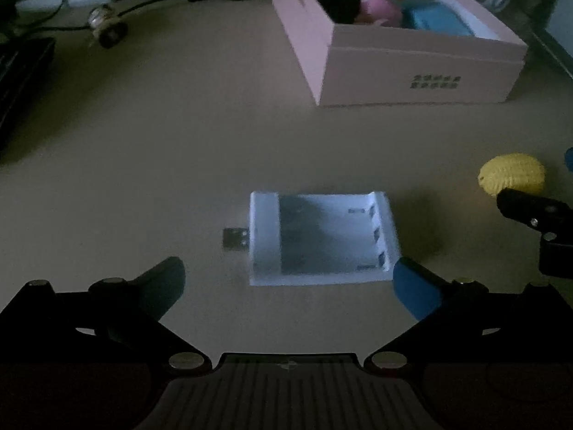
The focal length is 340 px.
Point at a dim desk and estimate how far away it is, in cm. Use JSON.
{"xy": [176, 131], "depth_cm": 22.5}
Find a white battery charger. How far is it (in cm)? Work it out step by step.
Pixel: (323, 237)
Opposite edges: (248, 238), (397, 238)
Span in the image = 397 - 248 = 149 px
Real span: about 7.4 cm
Depth = focal length * real span / span in the image = 340 * 7.4 / 149 = 16.9 cm
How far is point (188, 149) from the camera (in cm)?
21.5
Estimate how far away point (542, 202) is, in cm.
14.9
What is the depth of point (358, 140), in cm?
23.1
